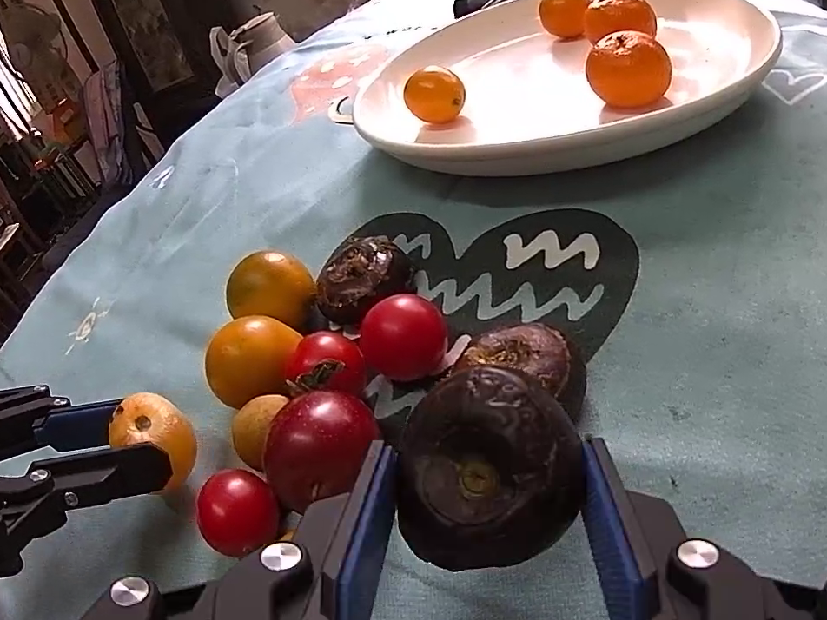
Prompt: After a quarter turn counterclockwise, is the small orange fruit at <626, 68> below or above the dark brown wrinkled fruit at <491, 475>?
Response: above

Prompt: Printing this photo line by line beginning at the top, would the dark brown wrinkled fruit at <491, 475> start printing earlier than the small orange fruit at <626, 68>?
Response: no

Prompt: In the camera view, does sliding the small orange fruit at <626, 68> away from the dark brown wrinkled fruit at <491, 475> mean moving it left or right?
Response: right

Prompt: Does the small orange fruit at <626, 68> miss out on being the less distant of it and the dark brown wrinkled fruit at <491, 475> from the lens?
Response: yes

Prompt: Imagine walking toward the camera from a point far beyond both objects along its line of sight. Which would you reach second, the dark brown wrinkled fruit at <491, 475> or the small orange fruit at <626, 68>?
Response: the dark brown wrinkled fruit

